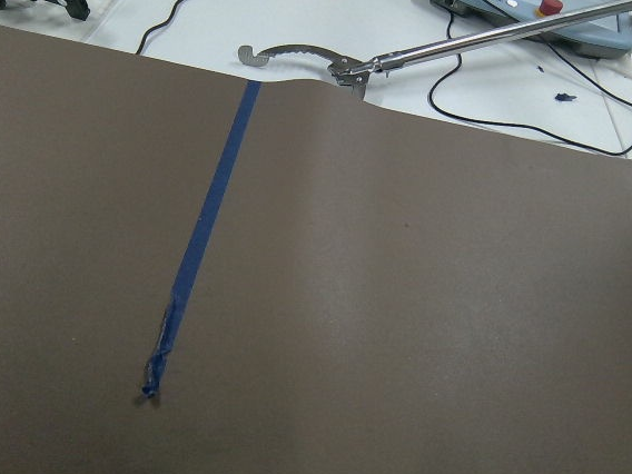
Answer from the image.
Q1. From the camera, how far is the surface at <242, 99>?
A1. 38.4cm

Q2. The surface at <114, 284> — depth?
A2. 27.3cm

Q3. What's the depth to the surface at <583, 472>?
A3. 24.0cm

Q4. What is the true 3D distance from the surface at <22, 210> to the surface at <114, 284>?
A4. 7.3cm

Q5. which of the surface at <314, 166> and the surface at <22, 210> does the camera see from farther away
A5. The surface at <314, 166>

